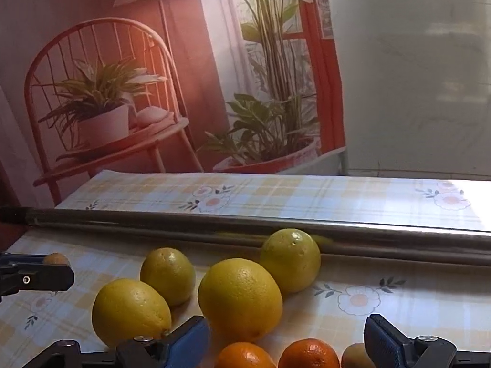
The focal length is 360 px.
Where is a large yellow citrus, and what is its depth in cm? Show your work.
Location: (240, 299)
Edges: (218, 263), (261, 336)
Size in pixels = √((261 - 218)² + (336 - 263)²) = 85 px
Real size ≈ 5.6 cm
Depth = focal length × real size / size in pixels = 360 × 5.6 / 85 = 23.7 cm
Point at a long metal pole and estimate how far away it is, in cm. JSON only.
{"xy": [463, 247], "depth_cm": 25.3}
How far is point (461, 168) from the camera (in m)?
1.269
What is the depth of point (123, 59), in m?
0.750
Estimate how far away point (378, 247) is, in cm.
27.6
